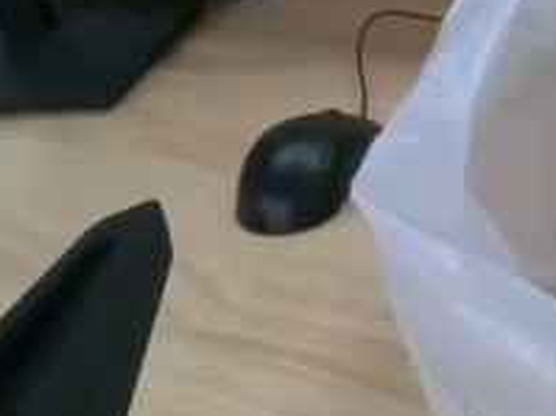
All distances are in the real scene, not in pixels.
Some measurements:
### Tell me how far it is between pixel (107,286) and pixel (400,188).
The real-world distance between pixel (107,286) and pixel (400,188) is approximately 0.152 m.

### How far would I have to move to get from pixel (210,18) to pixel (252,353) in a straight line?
As the crow flies, pixel (210,18) to pixel (252,353) is 0.370 m.

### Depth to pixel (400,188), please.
Looking through the camera, pixel (400,188) is about 0.248 m away.

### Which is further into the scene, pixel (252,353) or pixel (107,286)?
Between pixel (252,353) and pixel (107,286), the more distant from the lens is pixel (252,353).

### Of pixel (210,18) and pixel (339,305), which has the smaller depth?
The nearer to the camera, of pixel (210,18) and pixel (339,305), is pixel (339,305).

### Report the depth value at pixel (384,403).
The depth at pixel (384,403) is 0.309 m.

